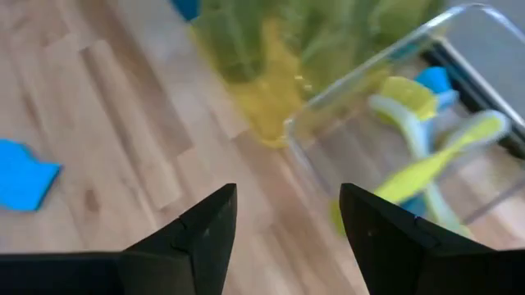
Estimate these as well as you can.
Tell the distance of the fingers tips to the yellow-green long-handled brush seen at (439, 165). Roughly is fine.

Roughly 165 mm.

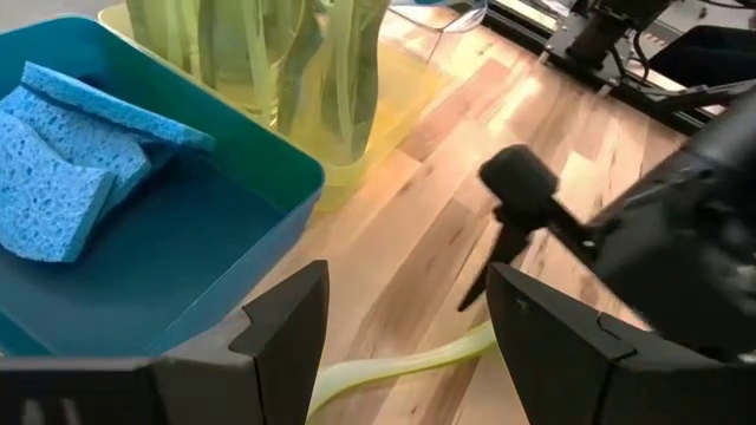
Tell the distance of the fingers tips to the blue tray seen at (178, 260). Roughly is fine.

Roughly 225 mm.

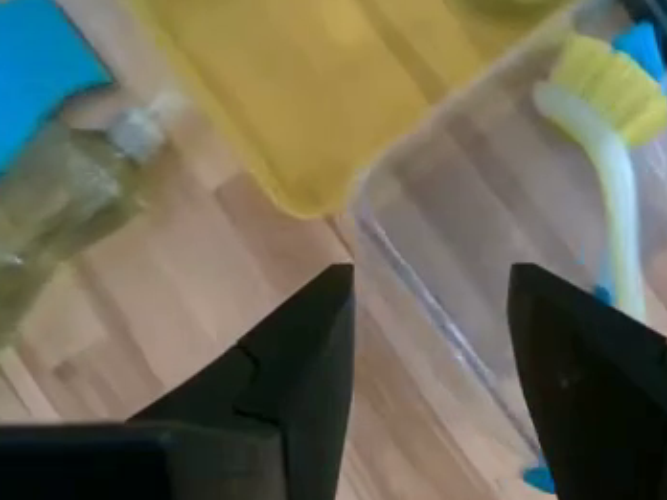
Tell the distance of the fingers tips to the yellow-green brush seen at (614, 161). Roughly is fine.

Roughly 204 mm.

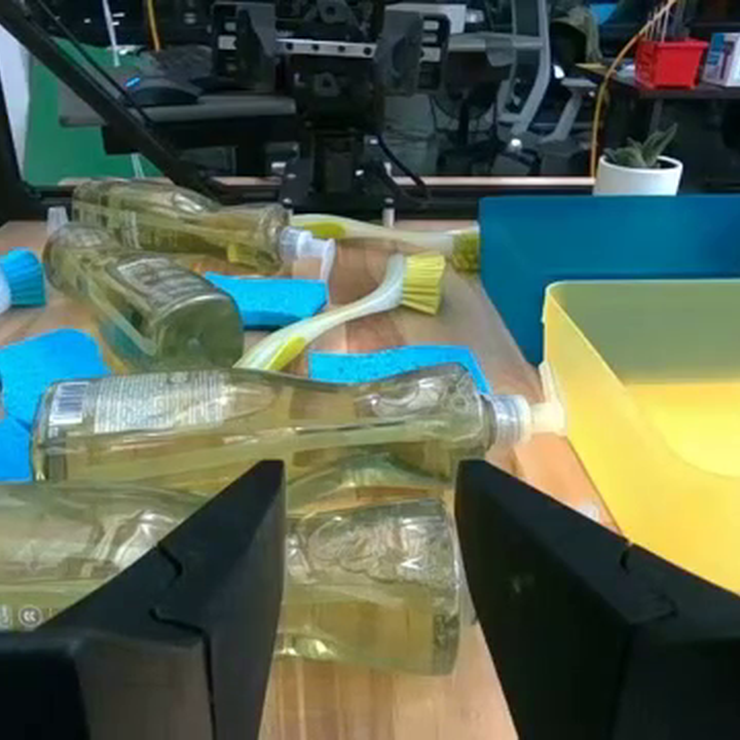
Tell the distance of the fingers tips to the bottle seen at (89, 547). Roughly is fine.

Roughly 122 mm.

